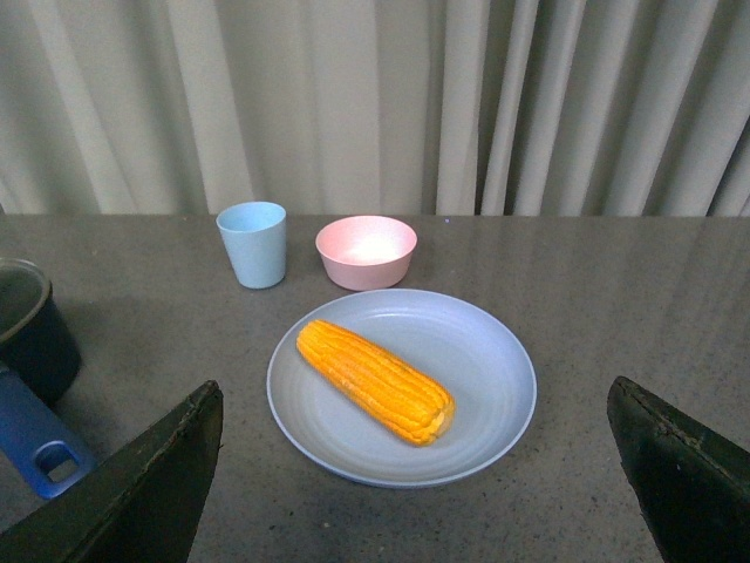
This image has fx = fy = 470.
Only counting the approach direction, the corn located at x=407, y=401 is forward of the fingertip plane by eighteen centimetres.
